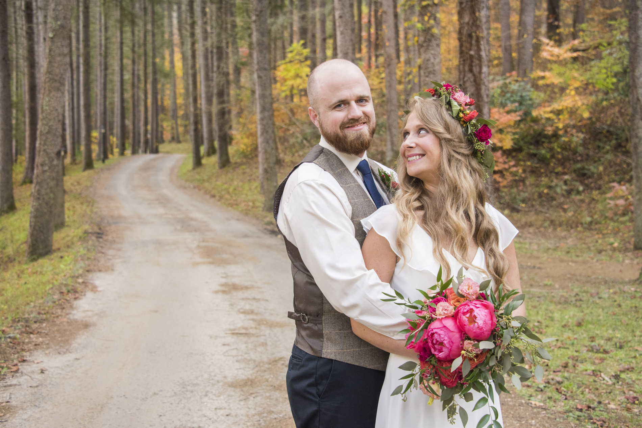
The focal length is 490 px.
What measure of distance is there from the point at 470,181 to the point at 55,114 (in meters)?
11.1

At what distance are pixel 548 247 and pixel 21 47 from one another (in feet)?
120

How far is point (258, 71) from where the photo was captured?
51.2 ft

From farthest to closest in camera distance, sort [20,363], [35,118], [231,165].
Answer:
[231,165] → [35,118] → [20,363]

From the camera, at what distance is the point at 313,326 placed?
234 centimetres

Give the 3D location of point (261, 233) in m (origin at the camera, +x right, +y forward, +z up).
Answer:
(-1.60, 13.02, -0.53)

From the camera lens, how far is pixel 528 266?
409 inches

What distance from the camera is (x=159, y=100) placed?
64.8m

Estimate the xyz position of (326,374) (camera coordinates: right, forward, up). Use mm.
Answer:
(26, 2301, -758)

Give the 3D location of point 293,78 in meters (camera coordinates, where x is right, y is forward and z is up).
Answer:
(-1.09, 19.27, 5.39)

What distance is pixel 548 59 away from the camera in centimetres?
1959

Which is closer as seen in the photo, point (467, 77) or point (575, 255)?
point (467, 77)

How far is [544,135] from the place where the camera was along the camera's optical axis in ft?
56.0

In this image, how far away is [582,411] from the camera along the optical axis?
170 inches

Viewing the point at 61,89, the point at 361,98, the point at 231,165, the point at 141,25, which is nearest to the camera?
the point at 361,98

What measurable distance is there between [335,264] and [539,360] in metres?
0.98

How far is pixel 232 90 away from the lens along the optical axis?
27.1 m

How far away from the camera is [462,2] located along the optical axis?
6.59 meters

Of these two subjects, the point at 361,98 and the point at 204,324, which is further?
the point at 204,324

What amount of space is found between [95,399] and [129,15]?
34140 mm

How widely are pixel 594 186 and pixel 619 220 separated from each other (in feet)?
6.96

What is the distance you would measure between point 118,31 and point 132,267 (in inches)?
1395

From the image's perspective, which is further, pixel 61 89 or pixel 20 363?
pixel 61 89
